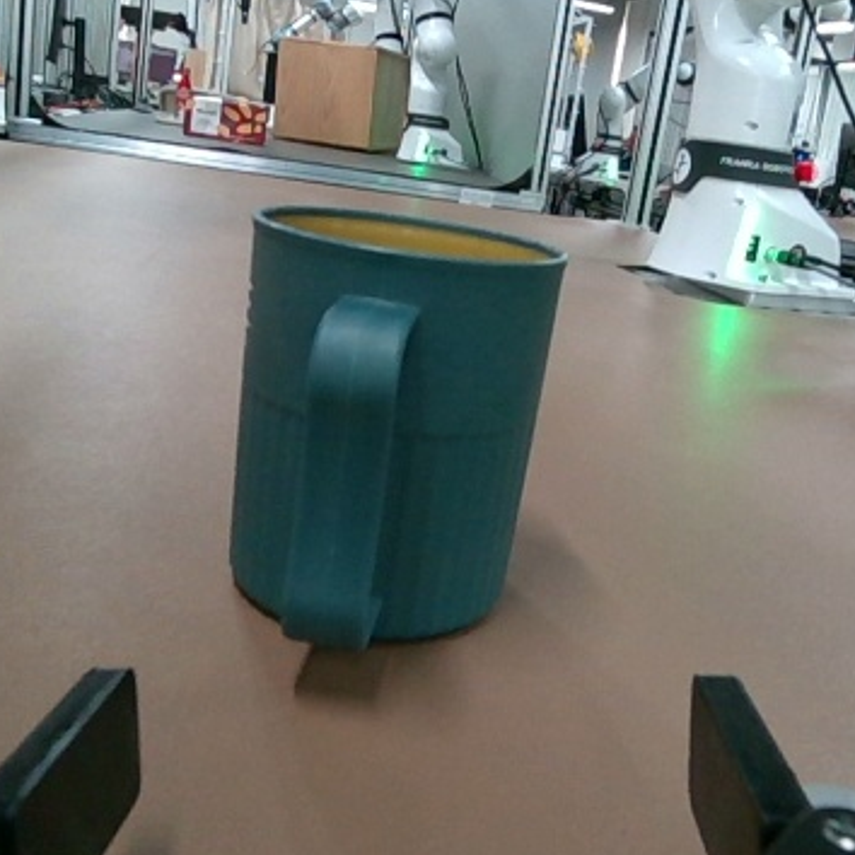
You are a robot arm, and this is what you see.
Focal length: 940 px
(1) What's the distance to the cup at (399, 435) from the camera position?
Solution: Approximately 220 mm.
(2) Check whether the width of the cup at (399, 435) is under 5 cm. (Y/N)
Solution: N.
